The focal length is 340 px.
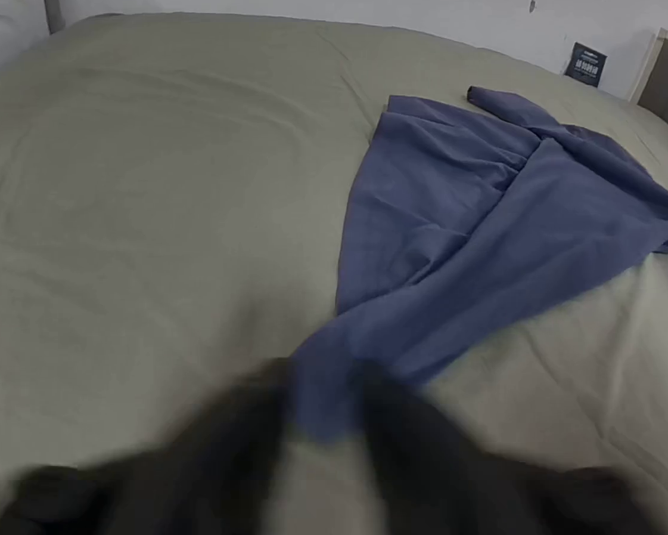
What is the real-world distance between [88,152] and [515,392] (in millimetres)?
406

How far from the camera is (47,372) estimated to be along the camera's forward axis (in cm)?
14.7

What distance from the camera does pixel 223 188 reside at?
0.844 ft

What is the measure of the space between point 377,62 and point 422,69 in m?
0.085

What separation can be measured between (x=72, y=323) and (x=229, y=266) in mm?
110

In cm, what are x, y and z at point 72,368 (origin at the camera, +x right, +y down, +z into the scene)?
(-14.7, 6.4, 15.3)

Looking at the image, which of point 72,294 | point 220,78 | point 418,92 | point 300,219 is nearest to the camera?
point 72,294

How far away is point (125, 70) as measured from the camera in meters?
0.388

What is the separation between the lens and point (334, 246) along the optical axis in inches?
9.37

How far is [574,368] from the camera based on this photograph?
0.196 metres

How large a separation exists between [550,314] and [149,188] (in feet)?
1.083

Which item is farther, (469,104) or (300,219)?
(469,104)

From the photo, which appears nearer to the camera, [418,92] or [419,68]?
[418,92]

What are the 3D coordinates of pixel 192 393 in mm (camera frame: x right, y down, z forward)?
(-73, 68, 163)

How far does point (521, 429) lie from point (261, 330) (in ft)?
0.541

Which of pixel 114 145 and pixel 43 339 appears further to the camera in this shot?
pixel 114 145

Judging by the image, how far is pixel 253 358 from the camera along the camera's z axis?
0.180 metres

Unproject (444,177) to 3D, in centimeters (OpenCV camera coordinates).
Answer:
(10.2, -8.0, 29.1)

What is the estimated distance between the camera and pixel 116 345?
16.9 centimetres

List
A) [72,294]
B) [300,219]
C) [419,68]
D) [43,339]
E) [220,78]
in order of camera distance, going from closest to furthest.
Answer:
[43,339] → [72,294] → [300,219] → [220,78] → [419,68]

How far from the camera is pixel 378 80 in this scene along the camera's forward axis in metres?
0.447

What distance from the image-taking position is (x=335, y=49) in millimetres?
531
